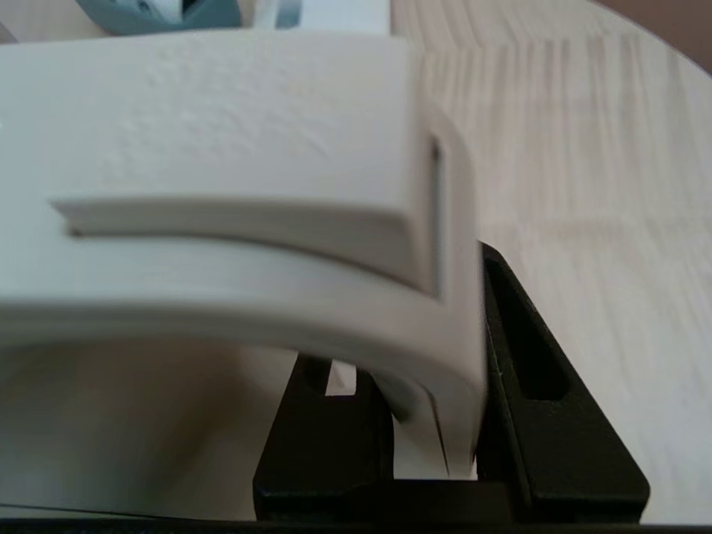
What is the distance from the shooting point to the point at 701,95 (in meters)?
0.249

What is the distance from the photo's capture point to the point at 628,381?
206 millimetres

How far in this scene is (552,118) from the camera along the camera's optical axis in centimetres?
26.2

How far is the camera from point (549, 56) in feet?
0.922

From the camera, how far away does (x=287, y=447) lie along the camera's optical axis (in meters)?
0.074

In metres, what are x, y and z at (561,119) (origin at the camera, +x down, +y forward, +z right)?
(-0.083, 0.261, 0.115)

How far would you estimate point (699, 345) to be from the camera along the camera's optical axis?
208 mm

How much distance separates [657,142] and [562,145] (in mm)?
49

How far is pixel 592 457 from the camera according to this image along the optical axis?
66mm

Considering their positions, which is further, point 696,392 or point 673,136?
point 673,136

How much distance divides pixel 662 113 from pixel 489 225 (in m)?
0.117

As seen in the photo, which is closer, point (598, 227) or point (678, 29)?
point (598, 227)

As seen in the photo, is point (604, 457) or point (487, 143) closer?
point (604, 457)

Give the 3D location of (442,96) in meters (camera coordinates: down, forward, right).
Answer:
(-0.102, 0.283, 0.052)

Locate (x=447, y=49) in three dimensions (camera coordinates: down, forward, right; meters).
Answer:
(-0.136, 0.294, 0.058)

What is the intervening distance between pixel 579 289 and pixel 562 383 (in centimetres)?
16.5

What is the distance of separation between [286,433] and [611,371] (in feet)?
0.605

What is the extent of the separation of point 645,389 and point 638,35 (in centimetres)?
21.2

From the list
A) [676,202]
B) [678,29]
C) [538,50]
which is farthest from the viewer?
[678,29]

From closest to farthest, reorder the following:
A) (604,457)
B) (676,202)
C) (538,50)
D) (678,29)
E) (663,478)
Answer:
(604,457), (663,478), (676,202), (538,50), (678,29)

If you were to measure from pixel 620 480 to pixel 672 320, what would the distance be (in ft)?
0.621

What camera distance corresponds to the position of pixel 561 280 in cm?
23.0

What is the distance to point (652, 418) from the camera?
0.198 m
